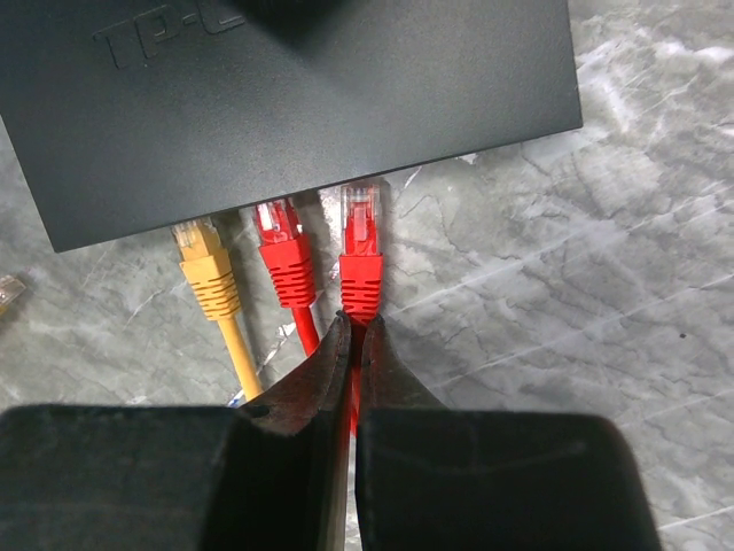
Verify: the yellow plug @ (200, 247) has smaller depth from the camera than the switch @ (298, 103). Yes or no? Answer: No.
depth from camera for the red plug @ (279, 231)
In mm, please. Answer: 135
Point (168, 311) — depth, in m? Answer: 0.170
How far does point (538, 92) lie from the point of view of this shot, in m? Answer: 0.103
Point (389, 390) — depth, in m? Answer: 0.085
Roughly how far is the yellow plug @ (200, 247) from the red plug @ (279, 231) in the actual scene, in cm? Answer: 2.8
